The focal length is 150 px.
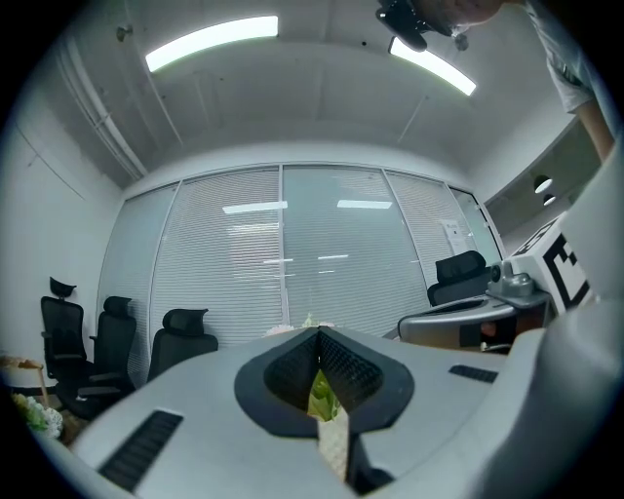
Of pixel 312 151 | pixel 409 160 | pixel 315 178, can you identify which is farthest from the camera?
pixel 409 160

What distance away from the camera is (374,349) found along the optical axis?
0.069 m

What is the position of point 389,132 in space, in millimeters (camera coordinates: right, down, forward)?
(1200, -1922, 1816)

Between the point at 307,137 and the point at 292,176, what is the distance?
739 millimetres

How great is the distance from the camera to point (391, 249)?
1075 mm

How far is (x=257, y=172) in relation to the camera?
1.261 m

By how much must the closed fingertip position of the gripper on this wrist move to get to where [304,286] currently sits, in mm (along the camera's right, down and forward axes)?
(-72, 169, 816)

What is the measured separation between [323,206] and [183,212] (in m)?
1.243

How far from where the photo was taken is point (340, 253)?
102.8 centimetres

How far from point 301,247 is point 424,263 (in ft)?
3.348

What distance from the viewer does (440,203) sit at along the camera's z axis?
4.497ft

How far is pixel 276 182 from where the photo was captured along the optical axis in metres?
1.220

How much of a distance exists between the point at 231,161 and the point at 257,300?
1426mm

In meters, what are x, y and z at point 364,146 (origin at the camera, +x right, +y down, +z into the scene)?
(0.618, -1.312, 1.553)

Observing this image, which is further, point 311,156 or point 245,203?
point 311,156

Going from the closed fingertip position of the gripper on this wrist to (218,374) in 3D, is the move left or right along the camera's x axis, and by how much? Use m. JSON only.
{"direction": "left", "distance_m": 0.057}

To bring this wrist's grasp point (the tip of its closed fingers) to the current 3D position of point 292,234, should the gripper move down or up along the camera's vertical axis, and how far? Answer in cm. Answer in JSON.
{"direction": "up", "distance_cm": 17.7}

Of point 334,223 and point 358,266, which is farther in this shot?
point 334,223

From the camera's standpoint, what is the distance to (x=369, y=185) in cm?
131.1

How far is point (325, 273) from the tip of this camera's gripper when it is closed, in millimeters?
866

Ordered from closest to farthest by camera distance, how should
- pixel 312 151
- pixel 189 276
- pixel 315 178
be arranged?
pixel 189 276 → pixel 315 178 → pixel 312 151

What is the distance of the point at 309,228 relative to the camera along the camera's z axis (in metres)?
1.079

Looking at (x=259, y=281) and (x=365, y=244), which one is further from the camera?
(x=365, y=244)

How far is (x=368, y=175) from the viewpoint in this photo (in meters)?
1.367

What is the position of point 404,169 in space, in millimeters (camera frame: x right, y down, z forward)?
(1090, -1008, 1489)

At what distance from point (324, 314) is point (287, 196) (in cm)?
95.0

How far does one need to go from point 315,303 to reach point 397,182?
58.32 inches
